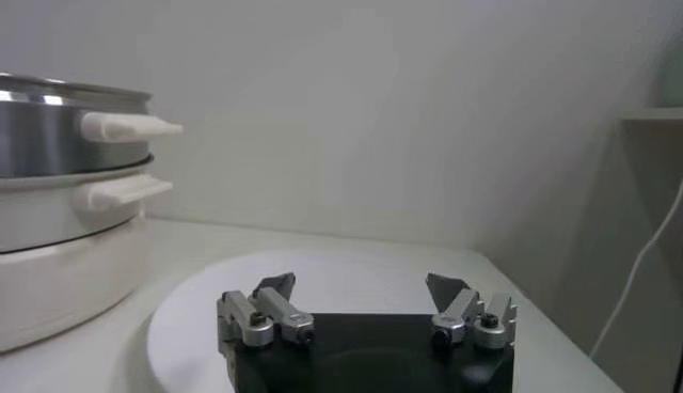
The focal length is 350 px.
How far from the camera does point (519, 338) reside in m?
0.386

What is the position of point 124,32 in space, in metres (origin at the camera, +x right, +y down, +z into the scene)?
(-0.368, -0.275, 0.576)

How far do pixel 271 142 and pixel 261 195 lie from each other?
10.0 cm

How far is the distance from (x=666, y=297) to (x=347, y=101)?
2.345 ft

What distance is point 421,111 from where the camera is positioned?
2.004 feet

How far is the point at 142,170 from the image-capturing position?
1.211 ft

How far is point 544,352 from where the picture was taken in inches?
14.33

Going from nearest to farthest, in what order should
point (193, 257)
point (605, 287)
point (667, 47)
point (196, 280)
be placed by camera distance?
point (196, 280), point (193, 257), point (667, 47), point (605, 287)

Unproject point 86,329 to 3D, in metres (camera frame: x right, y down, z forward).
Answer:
(-0.244, 0.124, 0.327)

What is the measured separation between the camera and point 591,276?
69.1 cm

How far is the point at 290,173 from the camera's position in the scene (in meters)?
0.635

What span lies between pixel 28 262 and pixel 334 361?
28.9 centimetres

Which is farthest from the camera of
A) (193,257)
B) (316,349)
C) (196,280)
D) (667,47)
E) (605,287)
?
(605,287)

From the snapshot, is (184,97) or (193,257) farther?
(184,97)

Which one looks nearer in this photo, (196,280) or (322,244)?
(196,280)

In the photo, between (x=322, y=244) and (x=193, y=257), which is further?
(x=322, y=244)

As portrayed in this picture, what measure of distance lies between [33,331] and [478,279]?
527 millimetres

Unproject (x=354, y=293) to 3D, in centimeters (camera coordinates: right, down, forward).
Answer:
(1.2, 11.9, 43.8)

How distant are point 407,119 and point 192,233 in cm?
42.2

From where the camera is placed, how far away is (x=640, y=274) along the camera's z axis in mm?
675

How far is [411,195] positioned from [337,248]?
168 mm

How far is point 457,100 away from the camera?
0.607 m

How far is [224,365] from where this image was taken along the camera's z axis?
0.931 ft
